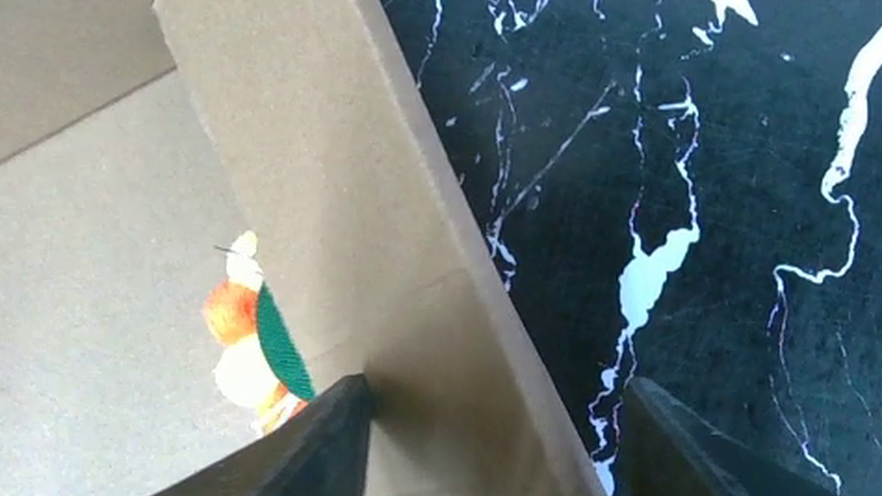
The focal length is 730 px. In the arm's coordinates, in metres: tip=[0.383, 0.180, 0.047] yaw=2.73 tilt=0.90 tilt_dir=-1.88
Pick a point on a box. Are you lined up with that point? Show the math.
Box: at (77, 182)
Where the gripper would land if it went straight down: (494, 392)
Gap right in the image ~ -0.117 m
Gap up in the image ~ 0.051 m
Image right, in the arm's axes = (cos(yaw), sin(yaw)) = (cos(2.73), sin(2.73)) = (-0.916, 0.400)
Image up, in the arm's axes = (-sin(yaw), cos(yaw)) = (-0.400, -0.916)
Move = gap right * image right + gap up * image up = -0.117 * (-0.916, 0.400) + 0.051 * (-0.400, -0.916) = (0.087, -0.094) m
New position = tip + move = (0.383, 0.180) + (0.087, -0.094) = (0.470, 0.086) m
Distance to move = sqrt(0.087**2 + (-0.094)**2) = 0.128 m
Lined up (within 0.02 m)? 0.128 >= 0.02, so no
